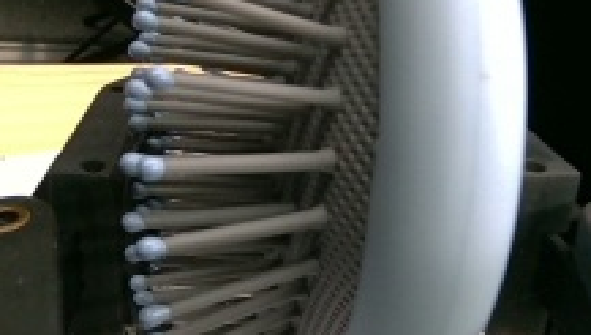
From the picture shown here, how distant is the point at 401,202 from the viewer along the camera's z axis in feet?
0.22

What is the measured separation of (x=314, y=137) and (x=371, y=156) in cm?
1.2

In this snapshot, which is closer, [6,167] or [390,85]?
[390,85]

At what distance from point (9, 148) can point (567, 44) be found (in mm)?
988

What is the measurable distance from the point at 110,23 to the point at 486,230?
1480 mm

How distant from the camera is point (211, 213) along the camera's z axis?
0.264ft

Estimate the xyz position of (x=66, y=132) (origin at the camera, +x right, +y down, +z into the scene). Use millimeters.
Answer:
(-171, -26, 429)

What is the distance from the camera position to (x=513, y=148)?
0.214 ft

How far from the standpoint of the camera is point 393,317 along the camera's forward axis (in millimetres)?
70

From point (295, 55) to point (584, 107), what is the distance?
1.12 meters

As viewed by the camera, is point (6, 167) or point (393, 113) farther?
point (6, 167)

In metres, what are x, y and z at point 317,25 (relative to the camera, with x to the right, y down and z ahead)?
(0.003, -0.019, 0.078)

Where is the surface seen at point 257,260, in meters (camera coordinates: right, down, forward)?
(-0.006, 0.013, 0.085)

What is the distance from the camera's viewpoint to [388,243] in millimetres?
68

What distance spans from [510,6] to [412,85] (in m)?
0.01

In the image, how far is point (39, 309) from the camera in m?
0.06

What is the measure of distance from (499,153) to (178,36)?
4.6 cm

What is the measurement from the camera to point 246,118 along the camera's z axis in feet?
0.28

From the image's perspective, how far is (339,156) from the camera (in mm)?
77

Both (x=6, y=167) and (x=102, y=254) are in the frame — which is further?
(x=6, y=167)

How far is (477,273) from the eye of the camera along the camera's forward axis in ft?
0.22
